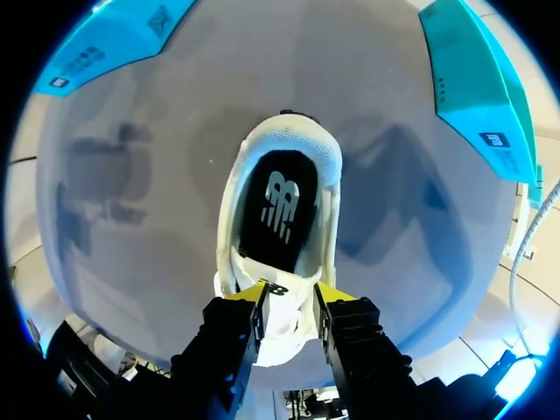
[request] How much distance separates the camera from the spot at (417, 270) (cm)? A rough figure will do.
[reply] 25 cm from the camera.
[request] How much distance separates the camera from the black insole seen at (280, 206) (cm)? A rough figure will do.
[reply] 15 cm from the camera.
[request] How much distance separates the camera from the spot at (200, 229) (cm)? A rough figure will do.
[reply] 19 cm from the camera.
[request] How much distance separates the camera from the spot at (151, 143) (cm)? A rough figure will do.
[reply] 16 cm from the camera.
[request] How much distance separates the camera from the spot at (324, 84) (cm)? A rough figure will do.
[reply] 17 cm from the camera.
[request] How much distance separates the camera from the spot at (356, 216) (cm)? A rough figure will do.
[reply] 21 cm from the camera.
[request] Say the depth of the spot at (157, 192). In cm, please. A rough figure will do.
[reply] Maybe 17 cm.
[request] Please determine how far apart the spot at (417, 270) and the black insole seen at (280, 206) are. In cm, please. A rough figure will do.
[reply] It comes to 26 cm.
